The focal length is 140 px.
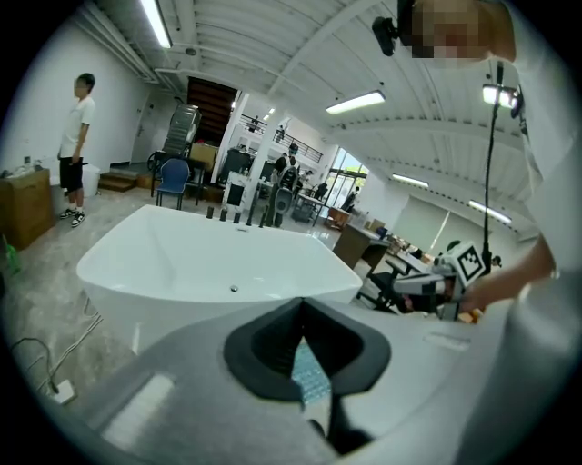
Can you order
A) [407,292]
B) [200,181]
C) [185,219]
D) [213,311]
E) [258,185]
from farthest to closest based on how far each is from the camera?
1. [258,185]
2. [200,181]
3. [185,219]
4. [213,311]
5. [407,292]

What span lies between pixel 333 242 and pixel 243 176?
8.230ft

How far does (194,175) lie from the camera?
2546mm

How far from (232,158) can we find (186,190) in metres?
1.243

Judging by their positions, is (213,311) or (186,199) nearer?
(213,311)

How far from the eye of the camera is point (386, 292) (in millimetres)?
1145

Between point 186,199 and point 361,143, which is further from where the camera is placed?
point 361,143

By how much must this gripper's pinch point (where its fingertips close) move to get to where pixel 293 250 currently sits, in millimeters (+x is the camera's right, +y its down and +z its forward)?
(-49, 126, 1082)

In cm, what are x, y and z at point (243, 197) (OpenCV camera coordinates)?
(-111.0, -65.8, 264.0)

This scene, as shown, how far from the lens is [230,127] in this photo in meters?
2.482

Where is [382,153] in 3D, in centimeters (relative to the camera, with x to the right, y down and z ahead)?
(251.9, -227.5, 341.8)

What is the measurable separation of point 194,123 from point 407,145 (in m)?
4.798

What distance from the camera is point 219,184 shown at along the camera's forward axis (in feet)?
9.617

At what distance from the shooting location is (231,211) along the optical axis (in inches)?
103.55

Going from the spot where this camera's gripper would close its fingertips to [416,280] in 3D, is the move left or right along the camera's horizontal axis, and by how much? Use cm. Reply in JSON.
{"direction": "right", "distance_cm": 22.8}

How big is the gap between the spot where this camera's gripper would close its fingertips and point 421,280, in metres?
0.251

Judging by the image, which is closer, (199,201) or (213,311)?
(213,311)

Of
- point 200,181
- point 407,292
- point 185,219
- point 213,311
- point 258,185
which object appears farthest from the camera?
point 258,185

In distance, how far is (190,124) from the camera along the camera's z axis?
2.019 meters

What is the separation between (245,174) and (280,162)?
0.884m

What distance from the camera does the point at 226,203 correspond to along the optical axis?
8.295 ft

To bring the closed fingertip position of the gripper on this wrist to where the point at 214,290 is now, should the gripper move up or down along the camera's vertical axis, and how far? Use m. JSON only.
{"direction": "down", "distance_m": 0.390}

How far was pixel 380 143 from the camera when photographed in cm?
294.3

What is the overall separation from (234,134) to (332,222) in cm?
425.2

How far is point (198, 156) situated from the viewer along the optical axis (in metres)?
2.250

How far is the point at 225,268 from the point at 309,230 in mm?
2724

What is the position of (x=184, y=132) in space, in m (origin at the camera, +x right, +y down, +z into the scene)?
(-2.395, -2.064, 2.020)
